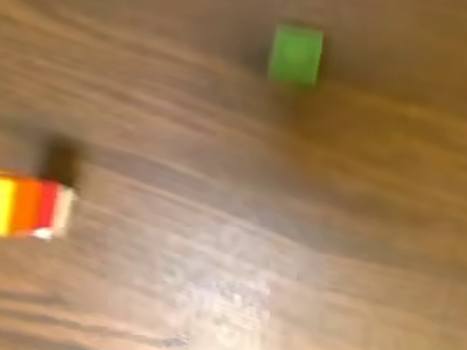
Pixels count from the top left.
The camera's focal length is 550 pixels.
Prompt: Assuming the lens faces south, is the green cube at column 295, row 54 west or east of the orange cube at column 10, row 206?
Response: West.

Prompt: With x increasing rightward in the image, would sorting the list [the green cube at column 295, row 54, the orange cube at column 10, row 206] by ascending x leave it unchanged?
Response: No.

